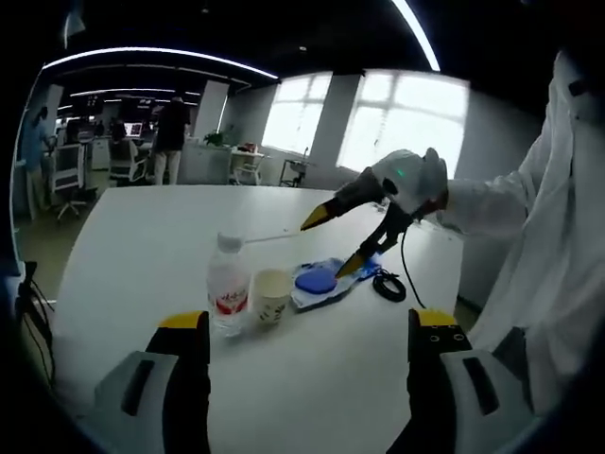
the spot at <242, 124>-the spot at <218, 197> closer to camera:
the spot at <218, 197>
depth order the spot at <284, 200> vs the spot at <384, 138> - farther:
the spot at <384, 138>
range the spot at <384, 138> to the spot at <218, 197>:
2.47 m
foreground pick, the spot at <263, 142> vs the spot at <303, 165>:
the spot at <303, 165>
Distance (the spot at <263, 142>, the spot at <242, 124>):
1.45 m
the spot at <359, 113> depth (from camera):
2.71 m
